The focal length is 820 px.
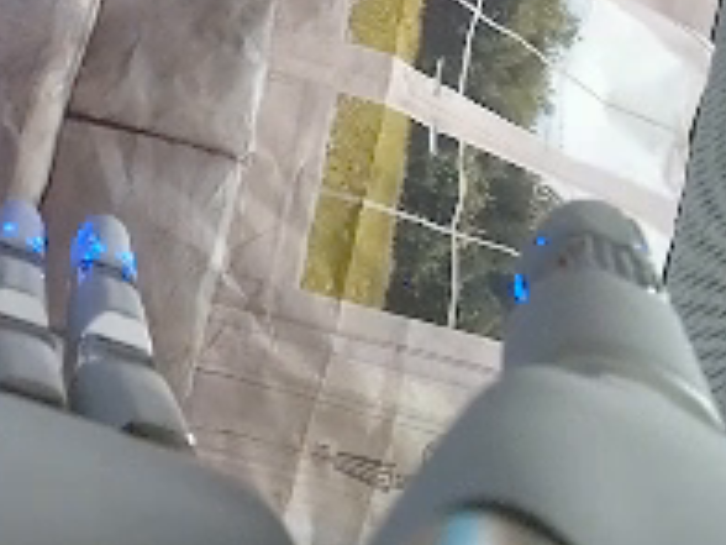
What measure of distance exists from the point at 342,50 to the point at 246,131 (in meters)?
0.11

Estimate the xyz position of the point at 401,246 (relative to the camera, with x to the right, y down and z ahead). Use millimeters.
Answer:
(24, -21, 702)

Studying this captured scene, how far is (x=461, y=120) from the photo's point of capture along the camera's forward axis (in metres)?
0.76

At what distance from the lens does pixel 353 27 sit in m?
0.70

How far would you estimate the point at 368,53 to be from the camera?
0.70m

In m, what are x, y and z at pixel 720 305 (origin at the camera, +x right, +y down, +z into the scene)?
(0.618, 0.045, 1.814)

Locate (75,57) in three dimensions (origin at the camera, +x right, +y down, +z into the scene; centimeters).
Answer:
(-22.7, -16.0, 62.0)

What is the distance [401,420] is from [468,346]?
7.8 centimetres

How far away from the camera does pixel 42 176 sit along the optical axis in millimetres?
601

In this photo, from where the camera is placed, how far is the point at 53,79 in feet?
1.99

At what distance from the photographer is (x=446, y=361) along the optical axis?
711mm

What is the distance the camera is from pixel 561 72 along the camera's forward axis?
86.1cm

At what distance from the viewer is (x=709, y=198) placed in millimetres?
1916

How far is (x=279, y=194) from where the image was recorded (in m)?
0.66
